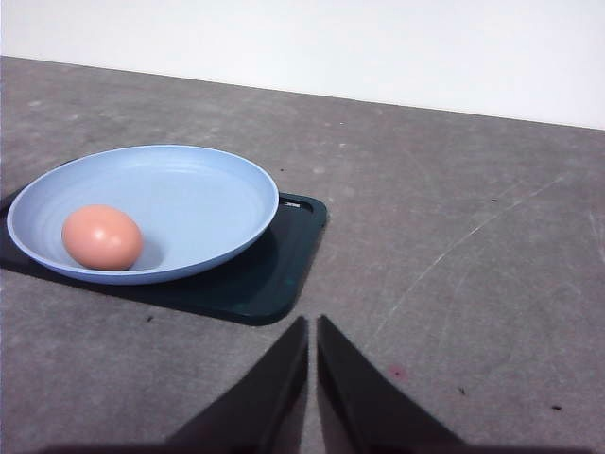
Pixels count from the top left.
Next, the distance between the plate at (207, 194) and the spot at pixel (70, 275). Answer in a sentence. Measured in 3D, the distance from the plate at (207, 194) to the spot at pixel (70, 275) is 14.9 cm.
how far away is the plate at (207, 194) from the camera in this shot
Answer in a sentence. The distance from the camera to the plate at (207, 194) comes out to 39.5 cm.
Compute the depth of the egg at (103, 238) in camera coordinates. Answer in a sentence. The depth at the egg at (103, 238) is 28.0 cm.
